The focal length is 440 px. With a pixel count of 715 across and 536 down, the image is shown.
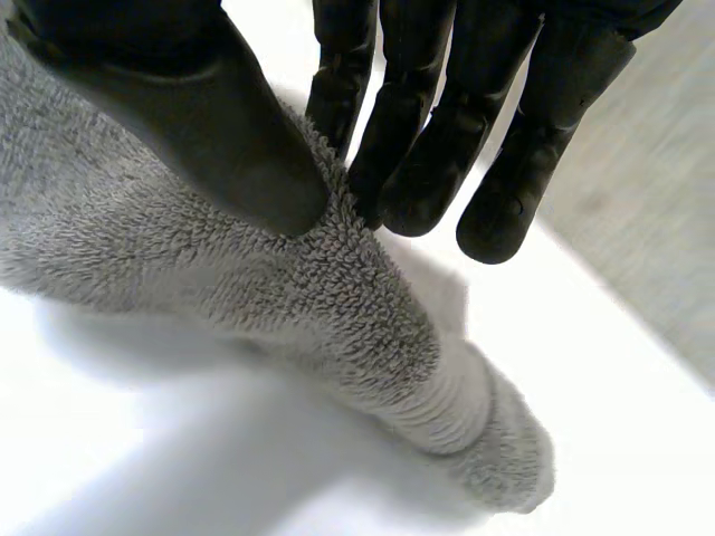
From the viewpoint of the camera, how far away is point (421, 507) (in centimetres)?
23.8

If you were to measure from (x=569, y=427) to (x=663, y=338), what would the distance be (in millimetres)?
319

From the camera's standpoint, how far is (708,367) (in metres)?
0.557

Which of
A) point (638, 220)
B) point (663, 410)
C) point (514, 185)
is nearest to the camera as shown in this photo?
point (514, 185)

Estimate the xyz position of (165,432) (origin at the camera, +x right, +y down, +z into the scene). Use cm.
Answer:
(-8.6, 7.7, 20.0)

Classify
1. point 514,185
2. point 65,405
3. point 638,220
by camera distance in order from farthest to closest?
1. point 638,220
2. point 65,405
3. point 514,185

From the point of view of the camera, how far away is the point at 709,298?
542 millimetres

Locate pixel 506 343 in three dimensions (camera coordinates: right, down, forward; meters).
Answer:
(0.142, 0.074, 0.409)

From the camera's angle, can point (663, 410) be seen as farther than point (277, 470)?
Yes

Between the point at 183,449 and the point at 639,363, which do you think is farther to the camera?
the point at 639,363

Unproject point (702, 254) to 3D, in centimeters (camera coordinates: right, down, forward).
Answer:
(43.0, -1.3, 53.8)

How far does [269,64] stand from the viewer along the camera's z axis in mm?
594

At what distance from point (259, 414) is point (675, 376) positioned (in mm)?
593

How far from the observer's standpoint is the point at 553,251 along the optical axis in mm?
641

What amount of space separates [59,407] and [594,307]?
23.84 inches

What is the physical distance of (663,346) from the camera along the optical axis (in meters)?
0.583

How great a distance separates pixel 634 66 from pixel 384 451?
568 millimetres

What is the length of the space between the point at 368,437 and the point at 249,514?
7.5cm

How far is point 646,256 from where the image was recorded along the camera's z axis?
1.887 ft

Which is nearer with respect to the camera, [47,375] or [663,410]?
[47,375]

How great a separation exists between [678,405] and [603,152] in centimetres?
32.9

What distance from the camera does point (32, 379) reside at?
190mm

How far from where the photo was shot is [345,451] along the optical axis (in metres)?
0.234
